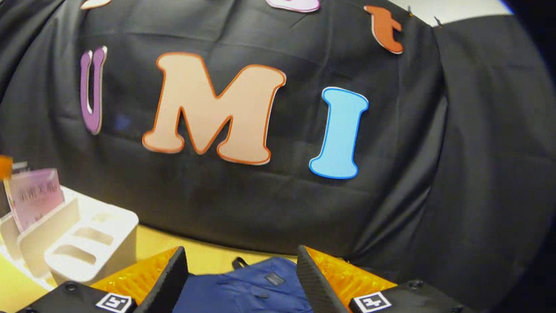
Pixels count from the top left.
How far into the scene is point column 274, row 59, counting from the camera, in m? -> 0.583 metres.
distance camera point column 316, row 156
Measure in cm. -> 65.6 centimetres.
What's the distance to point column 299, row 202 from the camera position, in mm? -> 665 millimetres.
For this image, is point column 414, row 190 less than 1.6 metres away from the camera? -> Yep.
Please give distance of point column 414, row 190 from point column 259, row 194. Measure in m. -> 0.608 metres.
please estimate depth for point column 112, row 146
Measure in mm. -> 537 millimetres.
